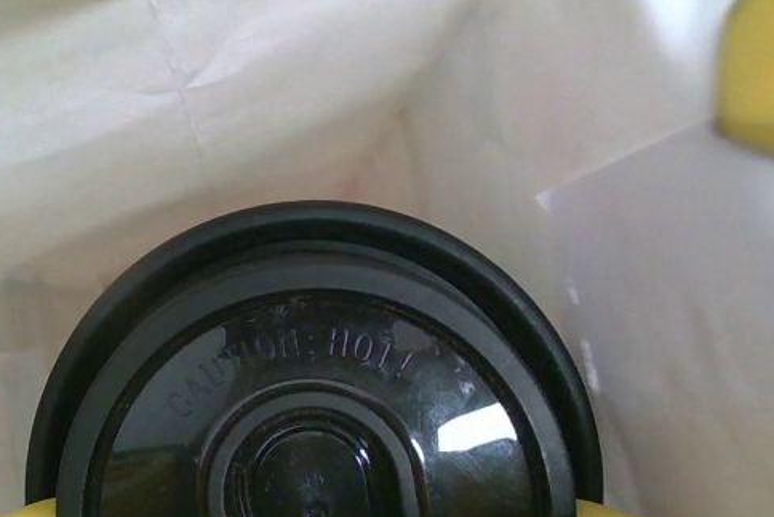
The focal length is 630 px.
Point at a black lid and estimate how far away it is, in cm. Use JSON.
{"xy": [314, 434], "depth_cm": 8.2}
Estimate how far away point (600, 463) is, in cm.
9.0
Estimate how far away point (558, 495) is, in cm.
8.1
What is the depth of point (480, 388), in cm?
8.4
